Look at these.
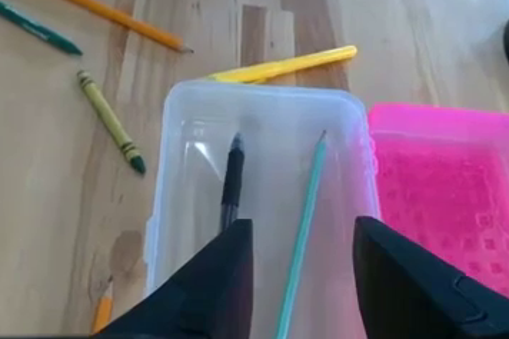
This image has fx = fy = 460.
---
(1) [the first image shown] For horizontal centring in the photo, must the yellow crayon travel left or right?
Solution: right
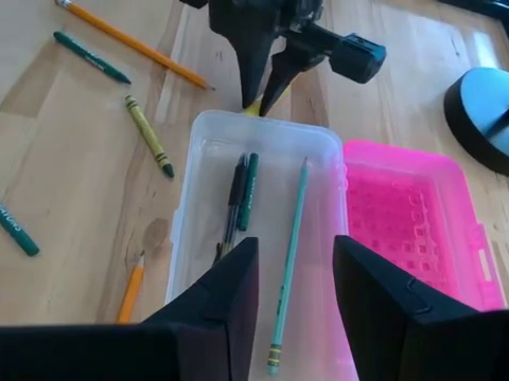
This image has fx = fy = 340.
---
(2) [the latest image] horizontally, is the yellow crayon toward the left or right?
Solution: left
